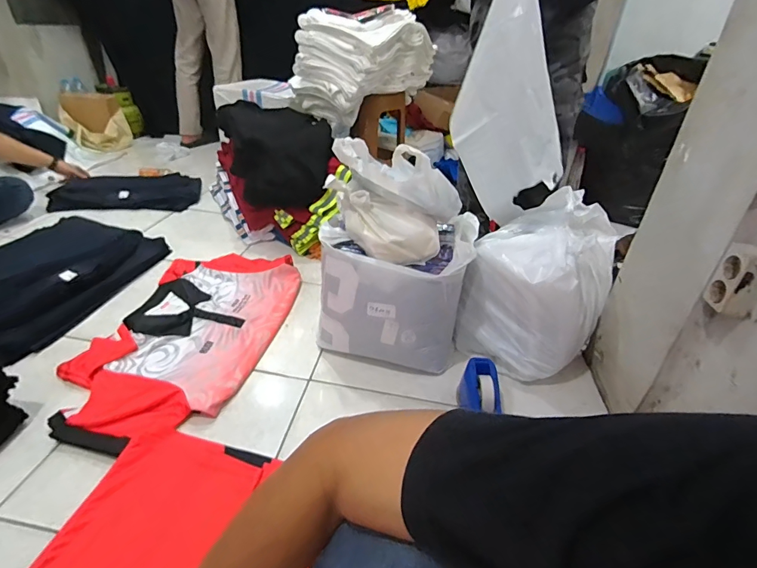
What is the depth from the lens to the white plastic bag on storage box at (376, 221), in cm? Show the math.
Edges: (326, 186), (439, 245)
Physical size across the view ≈ 28.1 cm
Size in the image = √((439 - 326)² + (245 - 186)²) = 127 px
Focal length ≈ 410 px
Depth = focal length · physical size / size in the image = 410 · 28.1 / 127 = 90.7 cm
